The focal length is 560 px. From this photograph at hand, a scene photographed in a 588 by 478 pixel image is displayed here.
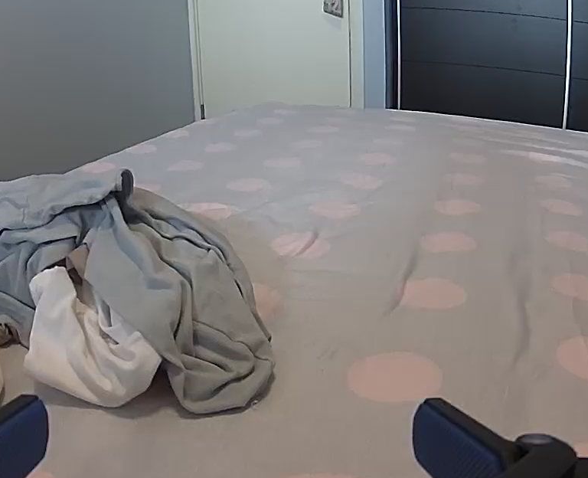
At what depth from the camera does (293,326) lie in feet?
1.61

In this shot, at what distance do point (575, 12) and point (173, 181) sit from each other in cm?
196.5

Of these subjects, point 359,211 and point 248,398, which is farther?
point 359,211

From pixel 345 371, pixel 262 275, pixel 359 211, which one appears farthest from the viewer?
pixel 359 211

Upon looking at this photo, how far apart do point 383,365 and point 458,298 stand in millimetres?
146

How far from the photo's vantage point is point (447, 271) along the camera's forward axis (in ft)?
1.96

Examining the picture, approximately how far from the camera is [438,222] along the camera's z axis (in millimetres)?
737

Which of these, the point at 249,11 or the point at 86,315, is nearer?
the point at 86,315

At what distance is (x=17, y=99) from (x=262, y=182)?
1286mm

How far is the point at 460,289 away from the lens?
557mm

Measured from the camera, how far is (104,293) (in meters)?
0.41

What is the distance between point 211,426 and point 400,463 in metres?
0.13

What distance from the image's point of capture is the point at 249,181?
91.2 centimetres

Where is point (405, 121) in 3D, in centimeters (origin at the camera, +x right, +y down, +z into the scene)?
(28.2, -29.5, 141.3)

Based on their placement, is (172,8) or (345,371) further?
(172,8)

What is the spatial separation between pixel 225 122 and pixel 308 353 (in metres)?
1.04

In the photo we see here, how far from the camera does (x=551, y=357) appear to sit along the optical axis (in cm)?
44.4

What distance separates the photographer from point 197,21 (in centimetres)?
265.1

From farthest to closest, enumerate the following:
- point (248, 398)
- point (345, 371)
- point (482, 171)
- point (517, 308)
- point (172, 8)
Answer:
1. point (172, 8)
2. point (482, 171)
3. point (517, 308)
4. point (345, 371)
5. point (248, 398)

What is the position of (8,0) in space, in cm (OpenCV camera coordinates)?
(-93.3, -81.7, 164.0)

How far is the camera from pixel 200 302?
0.42m

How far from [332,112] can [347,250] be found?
37.75 inches

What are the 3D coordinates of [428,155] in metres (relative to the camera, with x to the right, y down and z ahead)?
(0.258, -0.160, 1.077)
